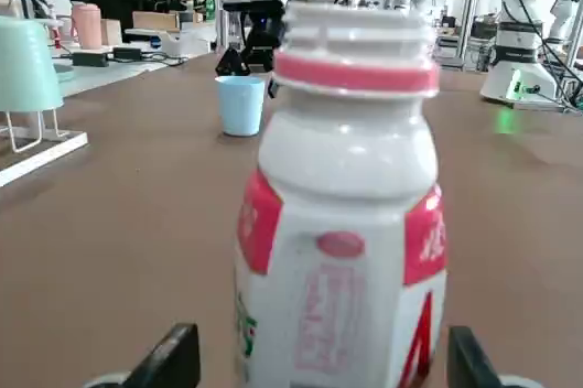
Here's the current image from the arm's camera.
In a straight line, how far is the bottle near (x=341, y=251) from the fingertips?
2.8 in.

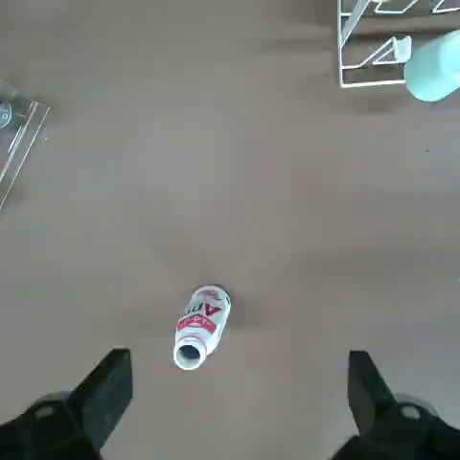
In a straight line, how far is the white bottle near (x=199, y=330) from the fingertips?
13.1 in.

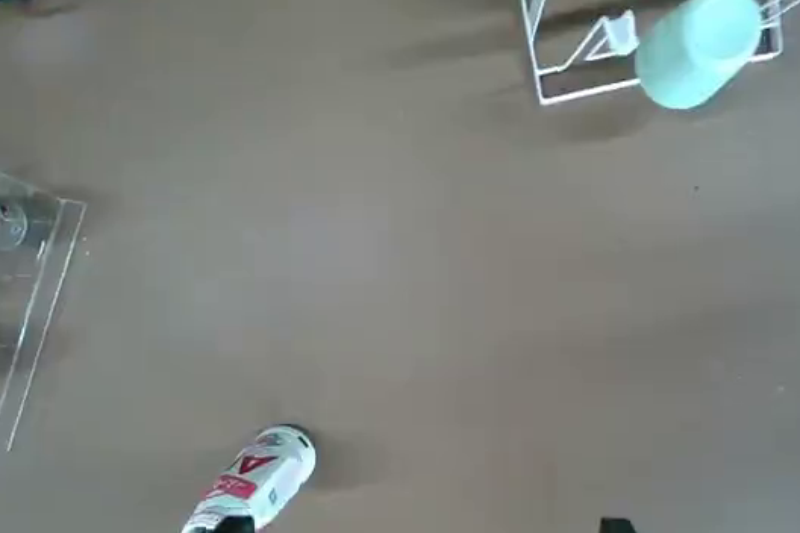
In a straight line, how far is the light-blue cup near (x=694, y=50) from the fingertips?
15.4 in.

